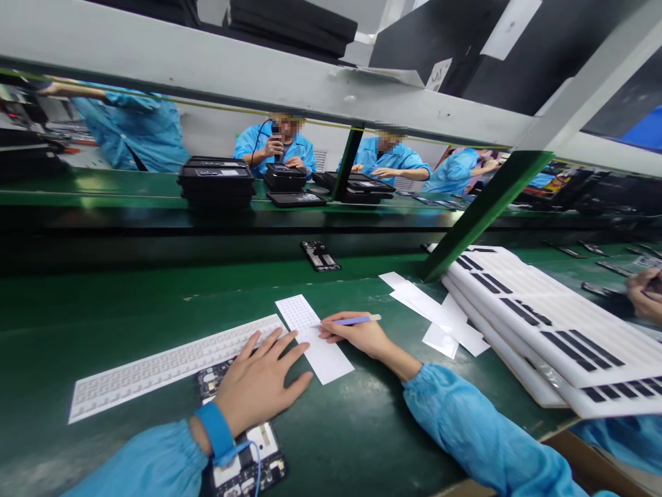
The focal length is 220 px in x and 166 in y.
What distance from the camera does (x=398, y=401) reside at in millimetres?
331

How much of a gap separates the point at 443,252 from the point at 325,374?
410mm

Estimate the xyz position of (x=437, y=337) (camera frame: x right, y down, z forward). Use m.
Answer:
(0.210, 0.234, 0.444)

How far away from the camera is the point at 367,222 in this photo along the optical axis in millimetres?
1321

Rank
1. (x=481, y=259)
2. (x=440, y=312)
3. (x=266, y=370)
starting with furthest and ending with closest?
1. (x=481, y=259)
2. (x=440, y=312)
3. (x=266, y=370)

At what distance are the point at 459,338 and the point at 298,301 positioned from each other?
33.9cm

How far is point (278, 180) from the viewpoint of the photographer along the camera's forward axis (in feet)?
3.334

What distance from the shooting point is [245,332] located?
1.210ft

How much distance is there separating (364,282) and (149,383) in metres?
0.449

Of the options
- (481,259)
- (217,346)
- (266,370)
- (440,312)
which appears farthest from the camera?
(481,259)

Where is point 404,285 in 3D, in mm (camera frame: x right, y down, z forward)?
(187, 125, 569)

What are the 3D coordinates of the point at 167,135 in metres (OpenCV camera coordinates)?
(-0.833, -0.763, 1.058)

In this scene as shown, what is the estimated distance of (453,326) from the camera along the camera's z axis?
1.565 feet

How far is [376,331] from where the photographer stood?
14.24 inches

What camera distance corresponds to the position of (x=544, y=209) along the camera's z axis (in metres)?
1.797

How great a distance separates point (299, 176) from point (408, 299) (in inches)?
33.77

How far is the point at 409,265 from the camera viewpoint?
2.170ft

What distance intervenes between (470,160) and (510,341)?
1.919m

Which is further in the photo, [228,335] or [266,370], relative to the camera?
[228,335]

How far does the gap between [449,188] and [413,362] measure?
6.553 feet

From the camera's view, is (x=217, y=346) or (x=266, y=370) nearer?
(x=266, y=370)

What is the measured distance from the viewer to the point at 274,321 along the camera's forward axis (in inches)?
15.71
